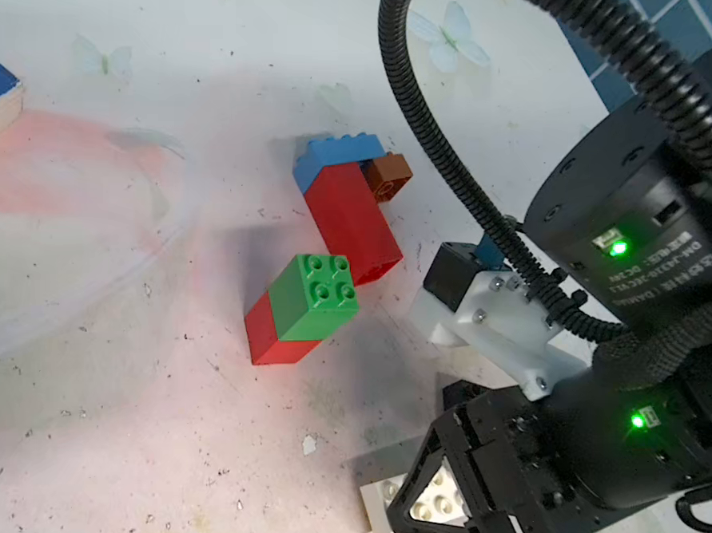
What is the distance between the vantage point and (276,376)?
1.109ft

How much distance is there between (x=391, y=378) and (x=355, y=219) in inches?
4.25

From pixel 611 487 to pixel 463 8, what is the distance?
55.7 centimetres

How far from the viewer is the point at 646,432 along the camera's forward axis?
0.214 m

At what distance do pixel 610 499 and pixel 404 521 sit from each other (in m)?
0.092

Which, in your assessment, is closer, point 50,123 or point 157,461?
point 157,461

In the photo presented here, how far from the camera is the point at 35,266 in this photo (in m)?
0.285

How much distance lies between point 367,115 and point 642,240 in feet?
1.165

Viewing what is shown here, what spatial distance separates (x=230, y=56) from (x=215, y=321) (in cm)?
22.0

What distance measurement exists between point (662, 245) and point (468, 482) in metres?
0.125

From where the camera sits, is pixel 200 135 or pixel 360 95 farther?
pixel 360 95

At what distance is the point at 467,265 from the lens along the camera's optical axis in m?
0.294

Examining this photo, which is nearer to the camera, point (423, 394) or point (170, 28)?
point (423, 394)

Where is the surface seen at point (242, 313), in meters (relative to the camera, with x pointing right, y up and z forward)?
(-0.076, -0.029, 0.345)

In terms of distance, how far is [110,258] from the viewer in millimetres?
312

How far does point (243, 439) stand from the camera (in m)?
0.306

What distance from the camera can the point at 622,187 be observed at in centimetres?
17.6

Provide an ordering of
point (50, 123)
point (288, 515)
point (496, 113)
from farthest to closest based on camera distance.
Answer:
1. point (496, 113)
2. point (50, 123)
3. point (288, 515)

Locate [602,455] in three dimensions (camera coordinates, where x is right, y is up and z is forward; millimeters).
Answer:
(94, -71, 228)

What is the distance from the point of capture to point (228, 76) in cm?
43.5

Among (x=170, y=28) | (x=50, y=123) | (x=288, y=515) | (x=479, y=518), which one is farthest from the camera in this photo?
(x=170, y=28)

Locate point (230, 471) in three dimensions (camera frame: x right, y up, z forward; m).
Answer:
(-0.073, -0.112, 0.293)

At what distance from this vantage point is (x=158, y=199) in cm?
35.0
